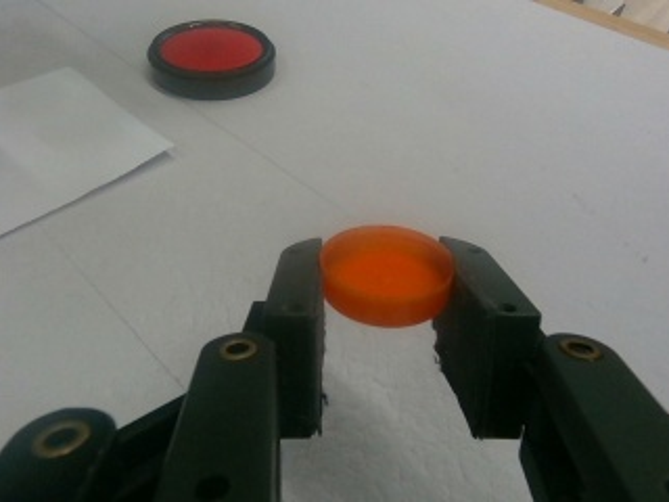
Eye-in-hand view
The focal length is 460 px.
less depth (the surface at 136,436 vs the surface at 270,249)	the surface at 136,436
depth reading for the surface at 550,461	6 centimeters
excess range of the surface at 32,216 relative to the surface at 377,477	5 centimeters
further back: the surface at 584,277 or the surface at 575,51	the surface at 575,51
